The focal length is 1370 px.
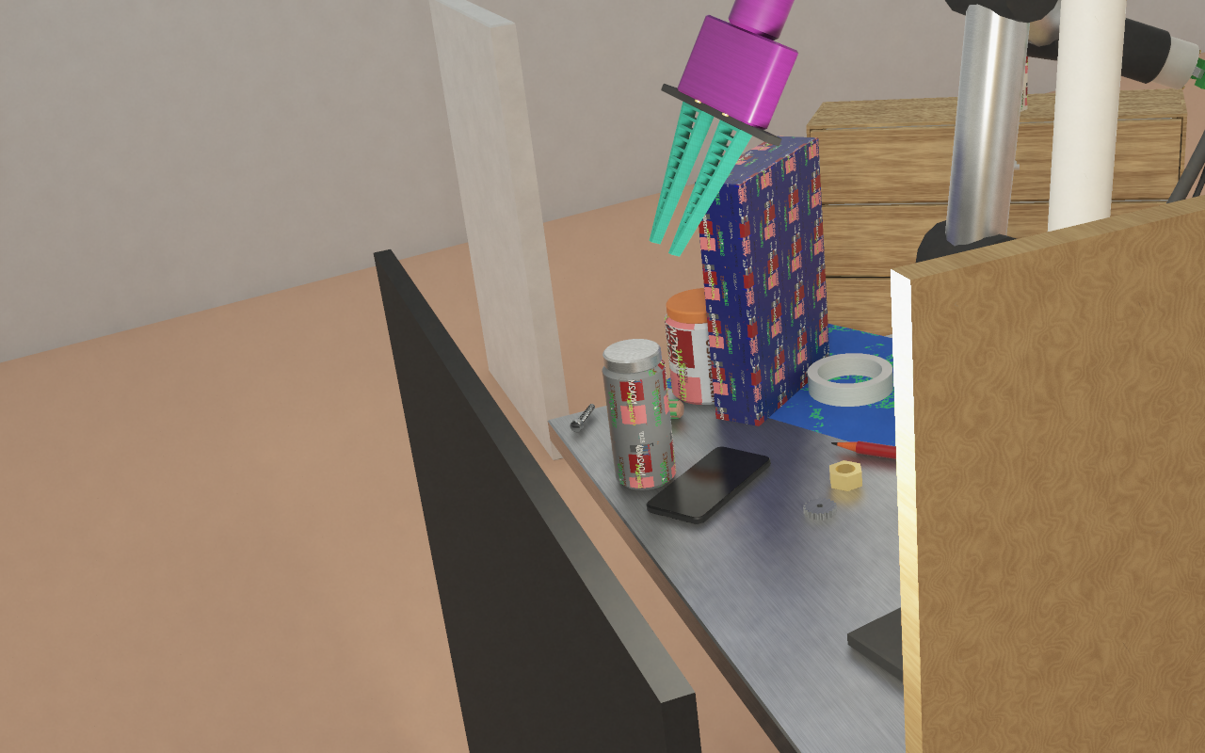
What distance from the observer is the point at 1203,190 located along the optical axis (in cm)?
456.4

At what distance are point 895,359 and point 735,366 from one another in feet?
2.72

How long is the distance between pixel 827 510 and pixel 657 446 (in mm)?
193

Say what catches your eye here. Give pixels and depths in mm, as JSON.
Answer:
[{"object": "box", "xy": [765, 279], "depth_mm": 1532}, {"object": "nut", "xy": [845, 475], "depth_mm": 1407}]

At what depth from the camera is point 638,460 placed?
1.44 meters

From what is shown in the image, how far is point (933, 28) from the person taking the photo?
5604 mm

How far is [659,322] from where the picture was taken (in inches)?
159.28

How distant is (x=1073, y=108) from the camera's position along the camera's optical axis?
4.127 feet

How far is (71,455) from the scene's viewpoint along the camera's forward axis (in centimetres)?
366.1

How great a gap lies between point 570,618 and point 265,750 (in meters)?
1.67

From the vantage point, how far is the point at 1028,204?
2.68m

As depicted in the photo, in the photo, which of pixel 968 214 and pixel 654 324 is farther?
pixel 654 324

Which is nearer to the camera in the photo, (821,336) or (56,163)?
(821,336)

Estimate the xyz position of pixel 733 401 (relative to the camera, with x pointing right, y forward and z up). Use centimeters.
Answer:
(15.1, 157.6, -2.9)

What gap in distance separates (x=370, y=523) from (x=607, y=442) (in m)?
1.66

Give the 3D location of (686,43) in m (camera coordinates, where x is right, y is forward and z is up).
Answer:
(0.316, 5.119, 1.247)

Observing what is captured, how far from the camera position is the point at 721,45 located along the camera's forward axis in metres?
1.02

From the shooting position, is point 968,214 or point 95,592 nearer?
point 968,214
